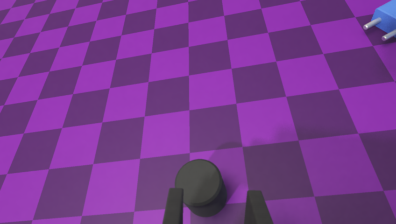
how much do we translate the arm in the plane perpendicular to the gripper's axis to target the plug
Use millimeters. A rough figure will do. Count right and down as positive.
(153, -93)

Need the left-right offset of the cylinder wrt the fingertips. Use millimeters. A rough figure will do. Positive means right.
-6

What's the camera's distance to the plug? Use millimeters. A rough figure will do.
225

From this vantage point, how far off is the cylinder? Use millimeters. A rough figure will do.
153

